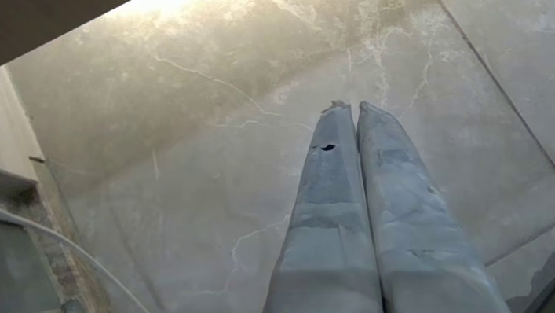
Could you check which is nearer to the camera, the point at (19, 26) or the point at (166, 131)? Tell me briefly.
The point at (19, 26) is closest.

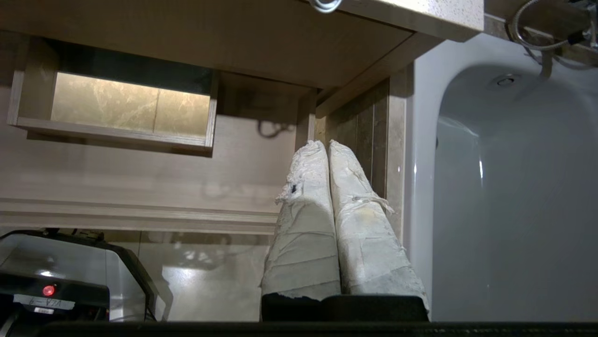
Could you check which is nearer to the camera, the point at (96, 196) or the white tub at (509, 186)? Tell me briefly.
The point at (96, 196) is closest.

